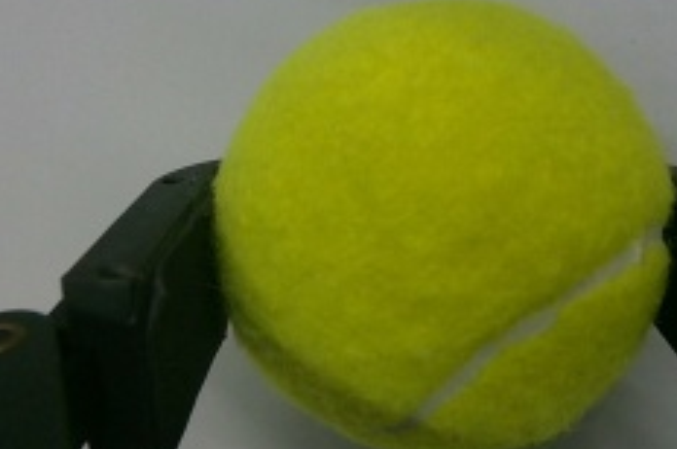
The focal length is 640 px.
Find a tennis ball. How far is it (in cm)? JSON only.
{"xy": [445, 190], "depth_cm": 7.1}
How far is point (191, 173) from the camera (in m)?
0.095
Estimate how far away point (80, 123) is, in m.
0.149
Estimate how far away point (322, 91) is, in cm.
7.8
